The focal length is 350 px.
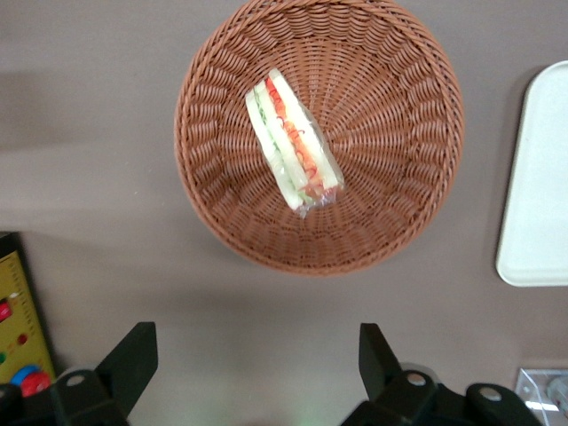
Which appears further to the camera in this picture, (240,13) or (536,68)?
(536,68)

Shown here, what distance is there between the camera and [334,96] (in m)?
0.37

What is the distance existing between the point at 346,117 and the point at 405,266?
0.21 meters

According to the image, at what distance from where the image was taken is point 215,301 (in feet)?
1.58

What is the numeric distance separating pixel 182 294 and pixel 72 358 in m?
0.22

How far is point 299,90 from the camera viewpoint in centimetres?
37.1

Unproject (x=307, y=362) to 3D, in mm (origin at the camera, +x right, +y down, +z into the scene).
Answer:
(31, 215, 509)

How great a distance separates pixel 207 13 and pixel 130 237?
0.29 meters

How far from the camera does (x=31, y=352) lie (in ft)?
1.56

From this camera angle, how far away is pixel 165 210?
1.439 ft

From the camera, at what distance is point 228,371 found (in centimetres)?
52.2

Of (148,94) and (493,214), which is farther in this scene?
(493,214)

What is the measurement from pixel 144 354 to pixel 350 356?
423 millimetres

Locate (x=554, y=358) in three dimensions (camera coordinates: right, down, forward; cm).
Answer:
(38.0, 19.9, 48.6)

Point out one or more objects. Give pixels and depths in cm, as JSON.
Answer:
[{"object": "sandwich", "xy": [294, 152], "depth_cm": 29.4}, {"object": "flat rectangular cream plastic tray", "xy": [539, 186], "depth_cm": 40.4}, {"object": "round reddish-brown woven wicker basket", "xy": [401, 196], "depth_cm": 39.3}]

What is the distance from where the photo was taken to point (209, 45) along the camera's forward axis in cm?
32.0

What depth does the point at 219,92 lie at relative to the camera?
14.33 inches

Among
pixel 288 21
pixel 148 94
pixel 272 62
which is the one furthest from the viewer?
pixel 148 94
